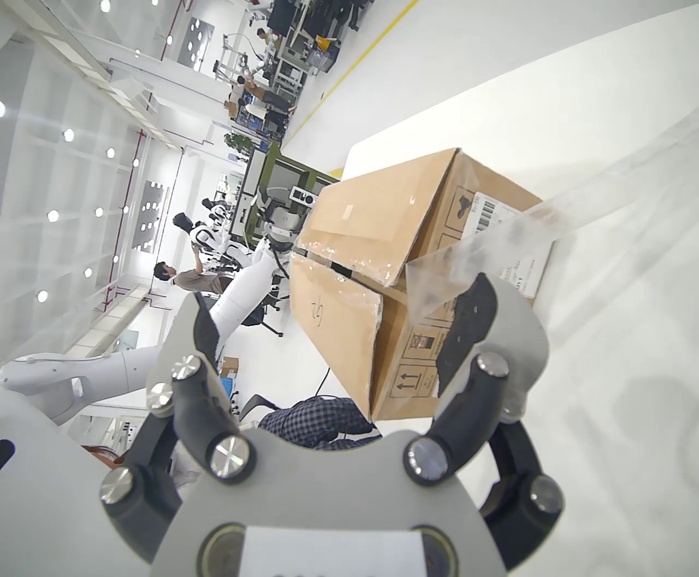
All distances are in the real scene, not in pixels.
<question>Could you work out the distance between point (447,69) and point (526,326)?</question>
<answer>79.5 inches.</answer>
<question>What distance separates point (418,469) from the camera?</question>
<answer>2.1 inches.</answer>
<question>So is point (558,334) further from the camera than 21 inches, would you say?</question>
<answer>No.</answer>
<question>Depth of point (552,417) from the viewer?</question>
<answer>9.1 inches.</answer>
